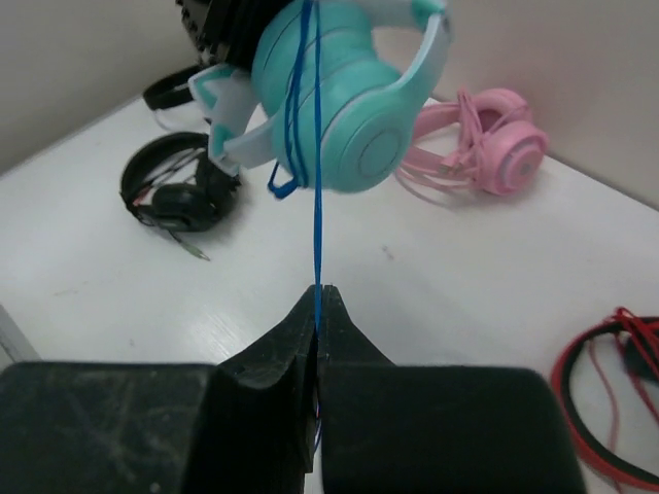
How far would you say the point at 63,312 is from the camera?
50.6 cm

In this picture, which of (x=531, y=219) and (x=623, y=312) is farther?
(x=531, y=219)

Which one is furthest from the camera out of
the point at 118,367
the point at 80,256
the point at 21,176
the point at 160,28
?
the point at 160,28

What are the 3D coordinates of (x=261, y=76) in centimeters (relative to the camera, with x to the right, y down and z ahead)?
(-4.7, -10.2, 24.6)

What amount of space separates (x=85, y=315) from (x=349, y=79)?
0.466 meters

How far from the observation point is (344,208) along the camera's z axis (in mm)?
588

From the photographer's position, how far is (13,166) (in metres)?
0.680

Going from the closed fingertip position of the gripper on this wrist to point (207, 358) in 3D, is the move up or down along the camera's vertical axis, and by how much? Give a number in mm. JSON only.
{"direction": "down", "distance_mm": 115}

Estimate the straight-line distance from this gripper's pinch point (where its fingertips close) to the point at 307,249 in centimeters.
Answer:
40.3

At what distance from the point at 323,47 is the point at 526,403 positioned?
0.234 m

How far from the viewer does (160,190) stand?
1.711 ft

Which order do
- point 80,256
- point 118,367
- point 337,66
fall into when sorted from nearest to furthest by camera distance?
point 118,367
point 337,66
point 80,256

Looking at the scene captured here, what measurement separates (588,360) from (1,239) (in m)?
0.788

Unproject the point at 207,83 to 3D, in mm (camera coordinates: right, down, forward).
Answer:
(-94, -115, 288)

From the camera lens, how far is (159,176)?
0.613 m

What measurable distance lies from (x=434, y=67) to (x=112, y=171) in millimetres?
576

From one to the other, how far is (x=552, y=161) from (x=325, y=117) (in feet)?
1.771

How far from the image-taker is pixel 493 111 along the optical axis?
0.577m

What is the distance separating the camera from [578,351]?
17.07 inches

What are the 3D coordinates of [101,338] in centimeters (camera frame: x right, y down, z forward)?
(-28.9, 11.5, 48.7)

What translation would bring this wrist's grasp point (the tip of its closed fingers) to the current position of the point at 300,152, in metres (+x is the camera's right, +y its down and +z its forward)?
(-0.016, -0.071, 0.080)

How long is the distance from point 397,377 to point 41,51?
0.825m

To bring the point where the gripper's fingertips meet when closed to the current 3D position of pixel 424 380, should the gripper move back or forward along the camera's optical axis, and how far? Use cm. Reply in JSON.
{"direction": "back", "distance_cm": 11.6}

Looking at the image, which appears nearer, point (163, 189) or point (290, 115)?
point (290, 115)

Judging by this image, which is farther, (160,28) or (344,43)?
(160,28)

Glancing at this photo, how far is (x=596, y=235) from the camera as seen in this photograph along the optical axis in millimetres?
555

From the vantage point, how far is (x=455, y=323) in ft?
1.605
